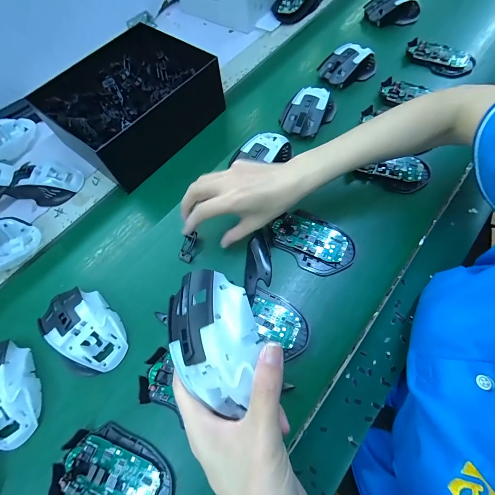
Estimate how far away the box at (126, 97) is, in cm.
43.4
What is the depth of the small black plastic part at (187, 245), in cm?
36.2
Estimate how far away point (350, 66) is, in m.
0.455
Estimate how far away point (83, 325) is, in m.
0.297
